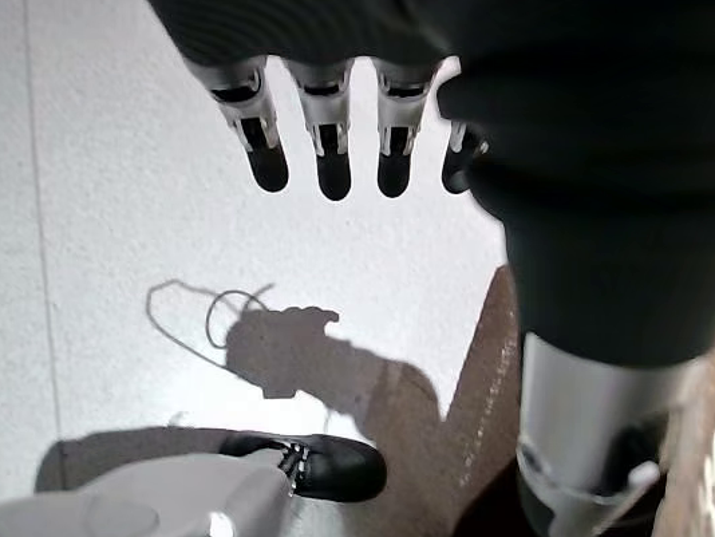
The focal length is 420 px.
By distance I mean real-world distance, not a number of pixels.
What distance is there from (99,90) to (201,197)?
0.616ft

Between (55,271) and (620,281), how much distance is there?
1.833 feet

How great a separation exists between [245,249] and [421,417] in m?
0.303

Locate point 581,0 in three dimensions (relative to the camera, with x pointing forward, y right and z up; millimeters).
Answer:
(48, 24, 28)

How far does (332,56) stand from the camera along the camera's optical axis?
85mm

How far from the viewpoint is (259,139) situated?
149 mm

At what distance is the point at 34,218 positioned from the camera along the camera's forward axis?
481 mm

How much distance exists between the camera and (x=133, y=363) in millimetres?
460

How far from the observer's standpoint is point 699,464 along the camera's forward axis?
0.192 m

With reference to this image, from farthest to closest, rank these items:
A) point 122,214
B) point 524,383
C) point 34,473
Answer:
1. point 122,214
2. point 34,473
3. point 524,383

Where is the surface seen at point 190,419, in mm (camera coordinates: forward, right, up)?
(457, -189, -172)

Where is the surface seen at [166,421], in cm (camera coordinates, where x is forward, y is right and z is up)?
(45.1, -21.4, -17.1)

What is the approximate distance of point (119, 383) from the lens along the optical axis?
0.451 meters

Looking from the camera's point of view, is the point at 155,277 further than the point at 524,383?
Yes

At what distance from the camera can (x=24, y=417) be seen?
1.387ft

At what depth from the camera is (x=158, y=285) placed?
1.604ft

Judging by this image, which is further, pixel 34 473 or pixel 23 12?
pixel 23 12

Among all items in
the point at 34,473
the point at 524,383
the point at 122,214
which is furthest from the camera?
the point at 122,214

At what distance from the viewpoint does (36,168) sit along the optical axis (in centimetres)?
49.8

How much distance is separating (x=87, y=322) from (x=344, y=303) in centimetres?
29.7

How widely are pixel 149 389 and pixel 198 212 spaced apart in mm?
220

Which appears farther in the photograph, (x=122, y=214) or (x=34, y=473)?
(x=122, y=214)

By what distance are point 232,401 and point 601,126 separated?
485 mm
